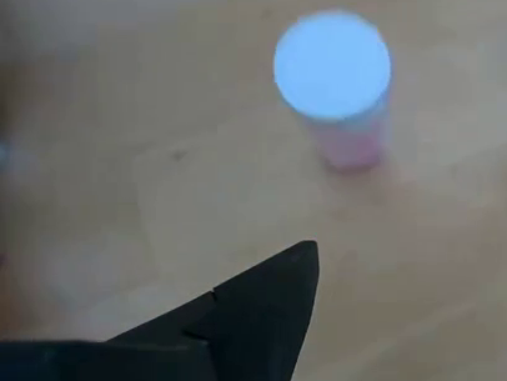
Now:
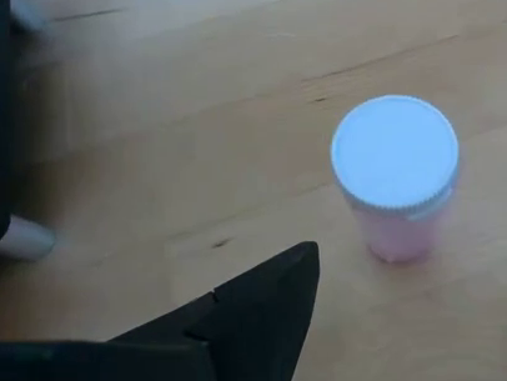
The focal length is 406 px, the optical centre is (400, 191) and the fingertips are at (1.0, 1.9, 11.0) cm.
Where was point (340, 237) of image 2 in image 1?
[292, 145]
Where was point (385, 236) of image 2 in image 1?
[329, 147]
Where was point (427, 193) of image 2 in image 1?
[361, 106]
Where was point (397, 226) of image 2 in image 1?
[339, 137]
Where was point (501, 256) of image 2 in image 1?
[441, 165]
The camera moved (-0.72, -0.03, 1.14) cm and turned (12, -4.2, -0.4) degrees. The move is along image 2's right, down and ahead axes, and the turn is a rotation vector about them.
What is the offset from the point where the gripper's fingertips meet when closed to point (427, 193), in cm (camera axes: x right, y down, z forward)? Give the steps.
In image 1: (361, 106)
Lens distortion: small
Without the rotation = (361, 106) rotated by (-12, 4.2, 0.4) degrees = (392, 192)
Shift in x = 392 - 427 = -35 px
Pixels from centre = 392 - 400 = -8 px
Depth = (focal length × move right - pixels from centre × move ahead) / shift = (406 × (-0.72) - (-8) × 1.14) / (-35) = (-292.32 - (-9.12)) / (-35) = -283.2 / (-35) = 8.1 cm
Right of the camera = (x - centre x) × depth / focal length = (427 - 400) × 8.1 / 406 = 0.5 cm
Down from the camera = (y - centre y) × depth / focal length = (193 - 191) × 8.1 / 406 = 0.0 cm
From the fingertips = (right, down, depth) - fingertips = (0.5, 0.0, 8.1) - (1.0, 1.9, 11.0) = (-0.5, -1.9, -2.9) cm
Between the fingers? no
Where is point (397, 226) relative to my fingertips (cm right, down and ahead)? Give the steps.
In image 1: (339, 137)
Lens distortion: small
Without the rotation = (339, 137) rotated by (-12, 4.2, 0.4) degrees = (370, 222)
Shift in x = 370 - 397 = -27 px
Pixels from centre = 370 - 400 = -30 px
Depth = (focal length × move right - pixels from centre × move ahead) / shift = (406 × (-0.72) - (-30) × 1.14) / (-27) = (-292.32 - (-34.2)) / (-27) = -258.12 / (-27) = 9.6 cm
Right of the camera = (x - centre x) × depth / focal length = (397 - 400) × 9.6 / 406 = -0.1 cm
Down from the camera = (y - centre y) × depth / focal length = (226 - 191) × 9.6 / 406 = 0.8 cm
From the fingertips = (right, down, depth) - fingertips = (-0.1, 0.8, 9.6) - (1.0, 1.9, 11.0) = (-1.1, -1.1, -1.4) cm
Between the fingers? maybe
